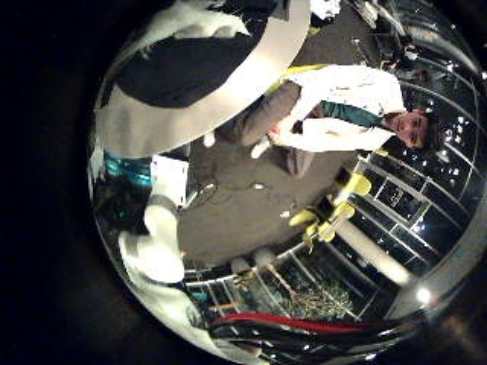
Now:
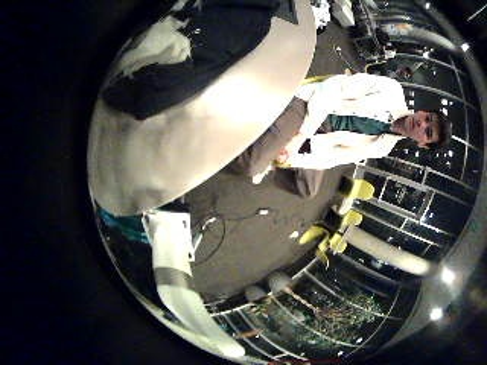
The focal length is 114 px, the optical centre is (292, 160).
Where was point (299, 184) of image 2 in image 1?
[289, 162]
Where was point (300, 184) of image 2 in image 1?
[290, 163]
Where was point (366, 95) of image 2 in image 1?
[358, 86]
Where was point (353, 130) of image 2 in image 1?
[345, 119]
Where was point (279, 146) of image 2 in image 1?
[270, 123]
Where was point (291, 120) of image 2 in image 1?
[284, 102]
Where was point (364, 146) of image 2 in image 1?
[354, 136]
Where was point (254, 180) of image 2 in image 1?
[253, 154]
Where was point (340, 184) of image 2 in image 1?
[338, 175]
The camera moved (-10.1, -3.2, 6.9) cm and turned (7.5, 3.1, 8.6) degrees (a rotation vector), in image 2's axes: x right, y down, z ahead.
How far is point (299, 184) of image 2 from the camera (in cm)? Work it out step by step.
Match in image 1: (289, 162)
Lens distortion: small
With the camera's turn undone = (289, 162) rotated by (-7.5, -3.1, -8.6) degrees = (284, 178)
Parallax in x = 284 - 299 = -15 px
Pixels from centre = 284 - 292 = -8 px
Depth = (focal length * move right - pixels from centre * move ahead) / parallax = (114 * (-10.1) - (-8) * 6.9) / (-15) = (-1151.4 - (-55.2)) / (-15) = -1096.2 / (-15) = 73.1 cm
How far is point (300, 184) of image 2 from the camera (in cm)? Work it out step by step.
Match in image 1: (290, 163)
Lens distortion: small
With the camera's turn undone = (290, 163) rotated by (-7.5, -3.1, -8.6) degrees = (285, 179)
Parallax in x = 285 - 300 = -15 px
Pixels from centre = 285 - 292 = -7 px
Depth = (focal length * move right - pixels from centre * move ahead) / parallax = (114 * (-10.1) - (-7) * 6.9) / (-15) = (-1151.4 - (-48.3)) / (-15) = -1103.1 / (-15) = 73.5 cm
